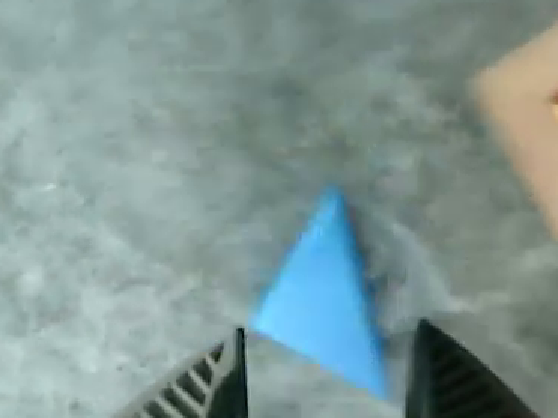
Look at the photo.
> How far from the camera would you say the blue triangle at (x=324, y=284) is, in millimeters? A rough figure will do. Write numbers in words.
one hundred thirty-nine millimetres
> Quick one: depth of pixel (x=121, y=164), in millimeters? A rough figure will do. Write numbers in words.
one hundred forty-one millimetres
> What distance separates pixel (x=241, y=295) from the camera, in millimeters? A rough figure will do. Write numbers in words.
one hundred forty-eight millimetres
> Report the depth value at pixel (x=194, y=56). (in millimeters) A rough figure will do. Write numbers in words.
one hundred thirty-six millimetres
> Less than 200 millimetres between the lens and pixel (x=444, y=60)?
yes
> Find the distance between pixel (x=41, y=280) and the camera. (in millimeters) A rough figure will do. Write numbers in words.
one hundred forty-eight millimetres
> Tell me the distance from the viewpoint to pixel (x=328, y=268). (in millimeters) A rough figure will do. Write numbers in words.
one hundred thirty-nine millimetres
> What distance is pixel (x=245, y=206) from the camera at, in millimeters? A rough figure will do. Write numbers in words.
one hundred forty-three millimetres
